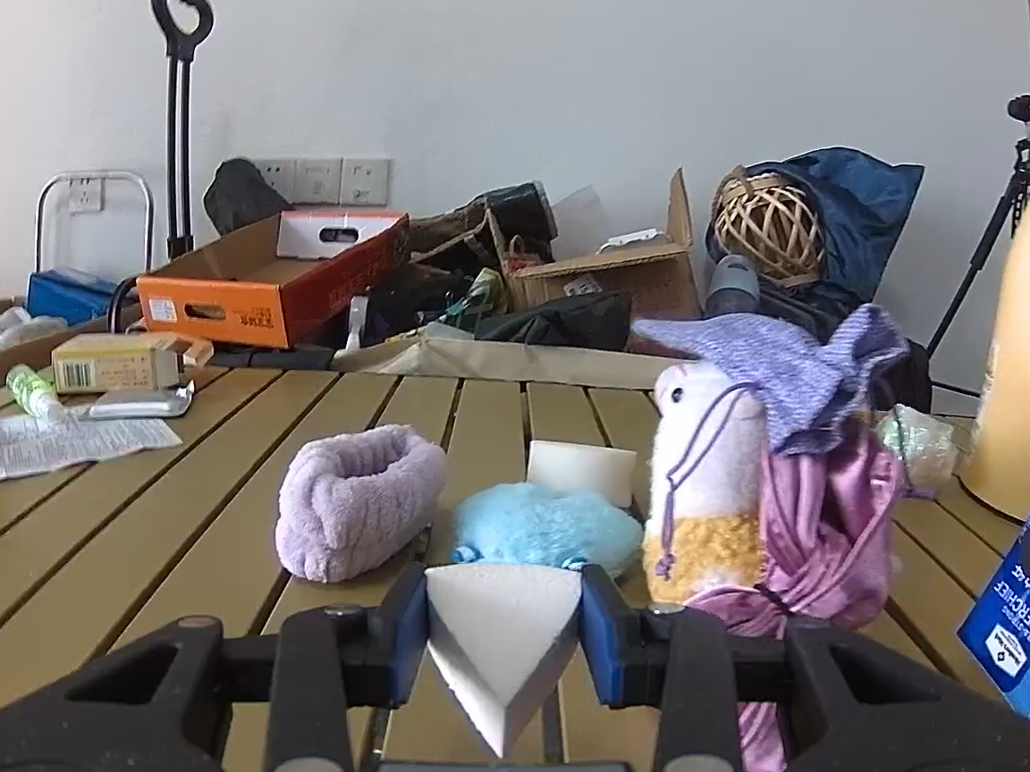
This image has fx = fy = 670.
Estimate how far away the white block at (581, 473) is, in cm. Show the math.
Physical span: about 5.9 cm
Edges: (527, 465), (634, 481)
Span in the image = sqrt((634 - 527)^2 + (481 - 465)^2) = 108 px
Depth = focal length * physical span / span in the image = 670 * 5.9 / 108 = 36.6 cm
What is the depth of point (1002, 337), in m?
0.395
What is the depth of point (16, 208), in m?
1.101
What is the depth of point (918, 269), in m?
1.160
